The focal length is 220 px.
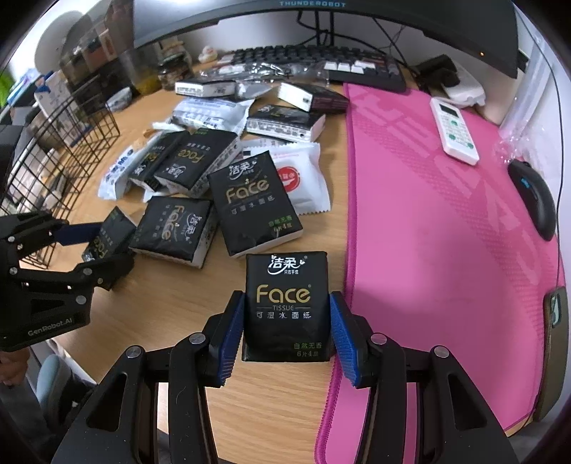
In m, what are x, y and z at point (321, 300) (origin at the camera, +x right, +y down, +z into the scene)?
(0.019, 0.031, 0.108)

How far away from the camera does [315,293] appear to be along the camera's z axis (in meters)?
0.110

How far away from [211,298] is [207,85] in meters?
0.201

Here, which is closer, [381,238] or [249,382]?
[249,382]

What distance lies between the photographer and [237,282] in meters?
0.137

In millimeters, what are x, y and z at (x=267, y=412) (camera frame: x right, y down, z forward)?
(-10, 102, 101)

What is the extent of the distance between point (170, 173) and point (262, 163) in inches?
2.81

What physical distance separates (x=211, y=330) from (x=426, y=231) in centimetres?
15.3

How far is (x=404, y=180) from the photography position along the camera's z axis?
158 mm

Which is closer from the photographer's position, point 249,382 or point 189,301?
point 249,382

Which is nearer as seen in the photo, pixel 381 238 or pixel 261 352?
pixel 261 352

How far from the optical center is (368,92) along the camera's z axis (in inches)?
8.61

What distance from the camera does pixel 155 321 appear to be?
0.419 ft

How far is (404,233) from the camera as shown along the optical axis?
139mm

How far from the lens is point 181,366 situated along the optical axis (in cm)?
5.9

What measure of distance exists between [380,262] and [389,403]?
0.327ft

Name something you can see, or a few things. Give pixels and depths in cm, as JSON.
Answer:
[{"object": "pink mat", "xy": [445, 250], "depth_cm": 13.1}]

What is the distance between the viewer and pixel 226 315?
0.300ft
